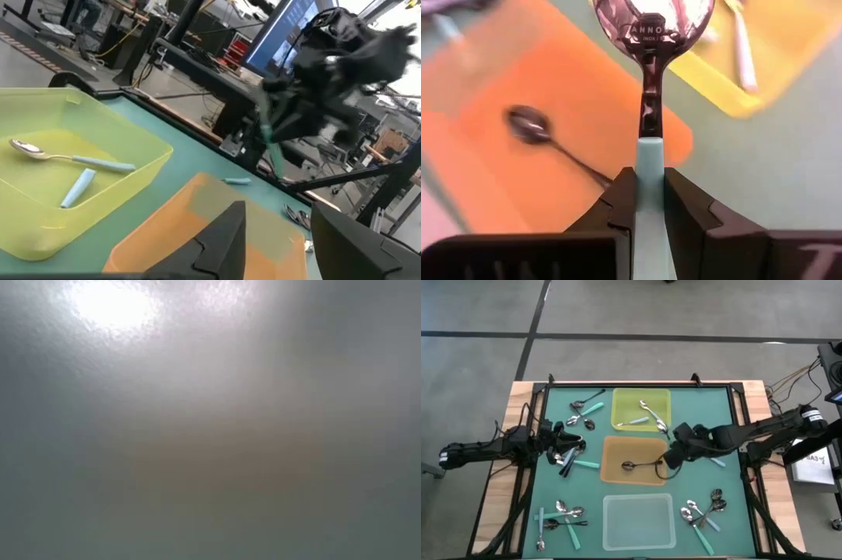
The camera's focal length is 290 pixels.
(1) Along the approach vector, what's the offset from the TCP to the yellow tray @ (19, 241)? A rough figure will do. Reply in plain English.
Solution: About 0.12 m.
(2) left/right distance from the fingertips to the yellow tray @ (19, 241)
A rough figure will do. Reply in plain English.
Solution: About 0.22 m to the left.
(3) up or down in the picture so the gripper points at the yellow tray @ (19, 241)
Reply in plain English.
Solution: I'd say down.
